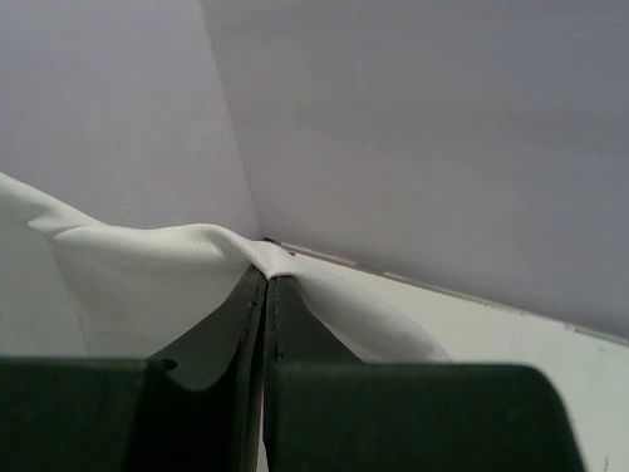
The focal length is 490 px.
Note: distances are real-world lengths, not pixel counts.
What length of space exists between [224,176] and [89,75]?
39.7cm

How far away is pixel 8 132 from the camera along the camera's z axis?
792 millimetres

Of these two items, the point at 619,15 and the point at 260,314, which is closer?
the point at 260,314

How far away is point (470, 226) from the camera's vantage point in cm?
91.7

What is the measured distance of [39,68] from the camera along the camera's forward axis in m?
0.807

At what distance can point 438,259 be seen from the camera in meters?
1.004

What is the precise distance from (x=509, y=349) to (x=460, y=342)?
8.0cm

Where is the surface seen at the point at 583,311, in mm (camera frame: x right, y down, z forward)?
(462, 130, 868)

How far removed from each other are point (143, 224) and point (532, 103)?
775 mm

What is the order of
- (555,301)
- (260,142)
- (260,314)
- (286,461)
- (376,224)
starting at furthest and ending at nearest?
1. (260,142)
2. (376,224)
3. (555,301)
4. (260,314)
5. (286,461)

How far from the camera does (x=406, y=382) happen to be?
0.034 m

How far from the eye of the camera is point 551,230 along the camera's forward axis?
825 mm

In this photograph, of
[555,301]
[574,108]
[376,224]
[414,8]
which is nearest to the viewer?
[574,108]

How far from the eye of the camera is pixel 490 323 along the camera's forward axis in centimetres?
90.8

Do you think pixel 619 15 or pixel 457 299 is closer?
pixel 619 15

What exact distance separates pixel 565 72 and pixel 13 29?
2.798 feet

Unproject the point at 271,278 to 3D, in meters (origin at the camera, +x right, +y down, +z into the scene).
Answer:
(-0.011, 0.011, 0.128)

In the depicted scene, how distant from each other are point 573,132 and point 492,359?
383 mm

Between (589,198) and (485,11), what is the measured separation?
32.3 centimetres

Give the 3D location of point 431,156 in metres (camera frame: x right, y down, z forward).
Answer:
(0.210, -0.144, 0.892)

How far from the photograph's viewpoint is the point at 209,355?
0.078 m

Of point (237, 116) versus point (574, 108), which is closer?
point (574, 108)

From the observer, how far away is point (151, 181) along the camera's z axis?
1.033 m
